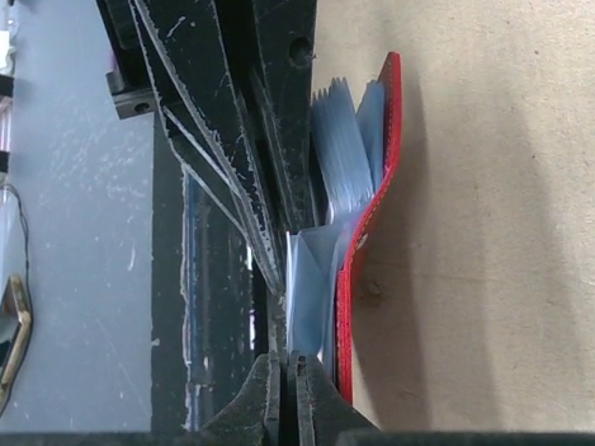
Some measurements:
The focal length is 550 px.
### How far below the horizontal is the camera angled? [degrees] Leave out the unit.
42

